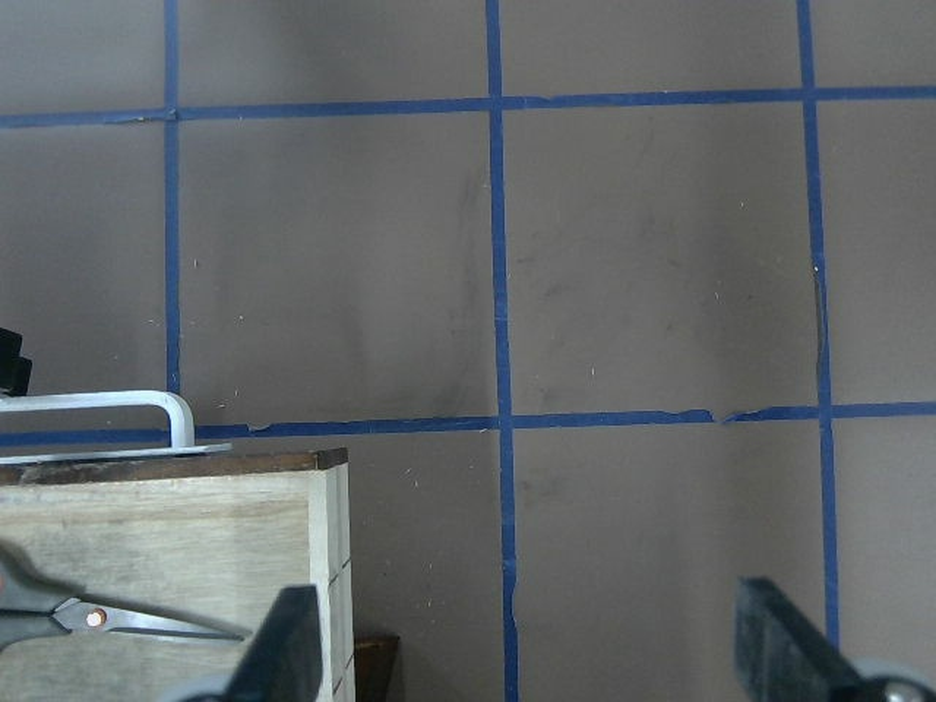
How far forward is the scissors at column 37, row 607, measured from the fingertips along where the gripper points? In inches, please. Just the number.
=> 7.4
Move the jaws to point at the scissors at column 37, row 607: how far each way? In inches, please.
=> 9.6 left; 3.9 down
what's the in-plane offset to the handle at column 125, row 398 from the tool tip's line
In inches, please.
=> 7.6 left; 0.6 up
